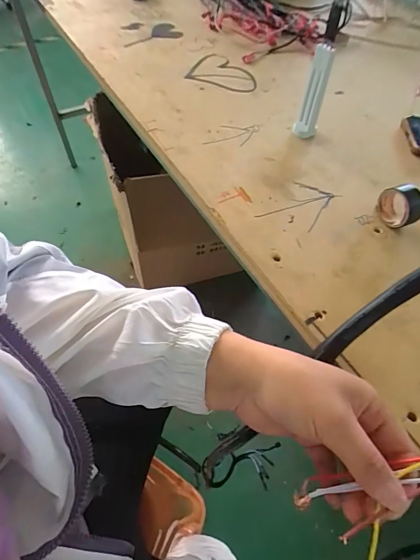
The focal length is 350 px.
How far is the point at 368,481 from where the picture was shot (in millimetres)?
194

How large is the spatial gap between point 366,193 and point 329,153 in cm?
7.1

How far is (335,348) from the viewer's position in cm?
26.9

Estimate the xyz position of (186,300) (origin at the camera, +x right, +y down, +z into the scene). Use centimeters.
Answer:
(-1.7, 1.5, 26.0)

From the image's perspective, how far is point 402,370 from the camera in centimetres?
26.7

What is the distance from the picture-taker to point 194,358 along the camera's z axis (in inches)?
8.88

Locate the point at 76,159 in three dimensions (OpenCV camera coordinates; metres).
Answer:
(-0.561, -0.506, 1.481)

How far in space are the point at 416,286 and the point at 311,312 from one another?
8.0 cm

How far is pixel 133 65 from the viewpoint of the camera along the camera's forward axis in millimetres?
526

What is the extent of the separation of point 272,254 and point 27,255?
0.206 metres

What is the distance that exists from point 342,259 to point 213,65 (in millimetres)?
398

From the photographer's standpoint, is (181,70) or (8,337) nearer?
(8,337)

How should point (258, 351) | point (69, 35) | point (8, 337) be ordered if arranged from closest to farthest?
point (8, 337)
point (258, 351)
point (69, 35)

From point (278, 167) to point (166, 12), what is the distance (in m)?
0.457

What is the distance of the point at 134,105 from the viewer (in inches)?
17.50

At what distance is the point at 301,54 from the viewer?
0.568 meters

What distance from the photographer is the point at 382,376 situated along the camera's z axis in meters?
0.264

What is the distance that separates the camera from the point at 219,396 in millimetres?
233

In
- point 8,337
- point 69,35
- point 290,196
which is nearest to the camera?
point 8,337

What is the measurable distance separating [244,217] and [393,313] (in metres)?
0.163

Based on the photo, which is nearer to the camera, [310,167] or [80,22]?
[310,167]

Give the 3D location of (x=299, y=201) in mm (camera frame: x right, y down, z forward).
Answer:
(95, -83, 374)

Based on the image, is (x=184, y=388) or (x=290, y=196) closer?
(x=184, y=388)
